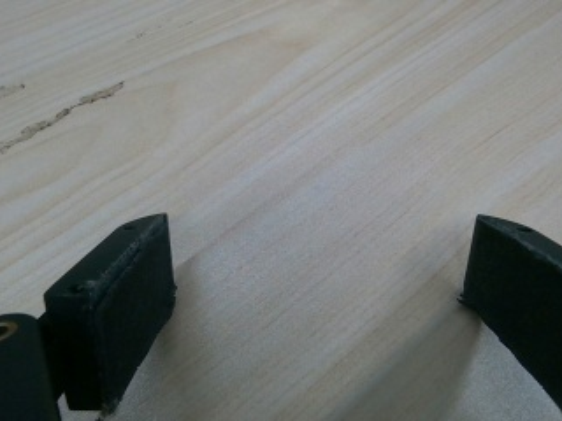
farther object (pixel [331, 176] | pixel [55, 57]) ... pixel [55, 57]
which farther pixel [561, 365] or pixel [496, 76] ... pixel [496, 76]
line length pixel [331, 176] to pixel [144, 274] (cm) ... 7
